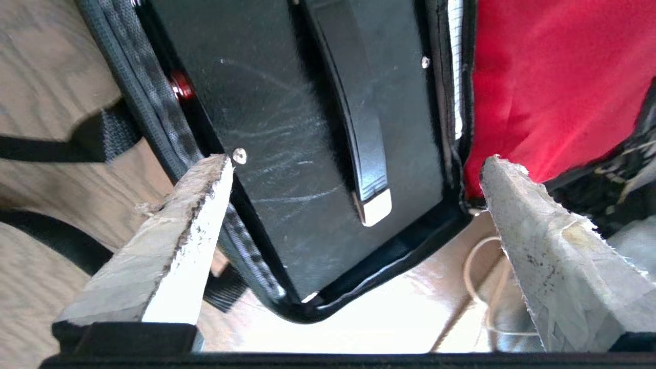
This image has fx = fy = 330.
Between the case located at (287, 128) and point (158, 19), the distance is 8.4 centimetres.
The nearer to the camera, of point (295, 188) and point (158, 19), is point (158, 19).
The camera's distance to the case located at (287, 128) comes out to 20.0 centimetres.
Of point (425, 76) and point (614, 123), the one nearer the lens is point (425, 76).
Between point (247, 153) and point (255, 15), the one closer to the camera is point (255, 15).
